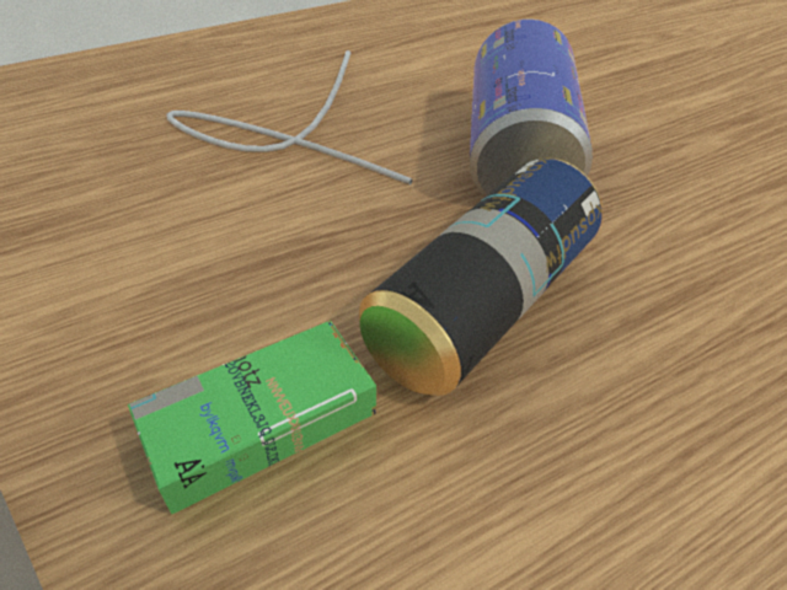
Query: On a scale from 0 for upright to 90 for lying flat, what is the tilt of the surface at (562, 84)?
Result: 65 deg.
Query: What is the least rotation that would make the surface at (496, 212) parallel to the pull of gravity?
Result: 78 deg.
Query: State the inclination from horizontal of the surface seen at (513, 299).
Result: 66 deg.
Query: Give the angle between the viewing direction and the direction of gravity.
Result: 44 deg.
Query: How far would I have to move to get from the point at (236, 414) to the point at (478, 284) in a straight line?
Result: 4.2 inches.
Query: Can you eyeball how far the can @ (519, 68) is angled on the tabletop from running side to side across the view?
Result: 83 deg.
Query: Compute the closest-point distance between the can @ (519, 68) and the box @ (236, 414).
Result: 5.1 inches.
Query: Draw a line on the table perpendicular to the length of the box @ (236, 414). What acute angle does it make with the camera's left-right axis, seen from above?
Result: 57 deg.
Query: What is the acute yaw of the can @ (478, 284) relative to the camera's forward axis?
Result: 37 deg.
